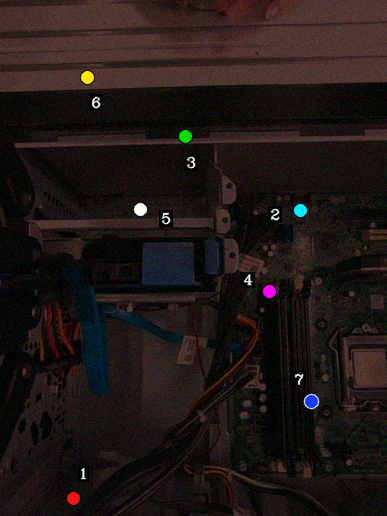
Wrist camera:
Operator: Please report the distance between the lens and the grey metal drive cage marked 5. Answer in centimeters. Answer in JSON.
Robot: {"estimate_cm": 33.2}
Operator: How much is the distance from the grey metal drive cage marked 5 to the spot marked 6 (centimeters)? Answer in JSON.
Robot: {"estimate_cm": 16.2}
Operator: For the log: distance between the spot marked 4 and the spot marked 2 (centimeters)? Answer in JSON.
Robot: {"estimate_cm": 8.3}
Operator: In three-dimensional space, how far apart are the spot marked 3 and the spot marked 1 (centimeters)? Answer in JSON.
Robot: {"estimate_cm": 27.8}
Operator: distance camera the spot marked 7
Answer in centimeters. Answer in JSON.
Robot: {"estimate_cm": 28.9}
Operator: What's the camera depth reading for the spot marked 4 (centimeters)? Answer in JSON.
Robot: {"estimate_cm": 30.2}
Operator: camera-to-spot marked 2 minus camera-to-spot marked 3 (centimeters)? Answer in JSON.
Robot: {"estimate_cm": 14.9}
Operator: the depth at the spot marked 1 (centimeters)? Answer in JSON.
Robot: {"estimate_cm": 25.7}
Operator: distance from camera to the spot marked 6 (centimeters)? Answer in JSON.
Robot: {"estimate_cm": 35.8}
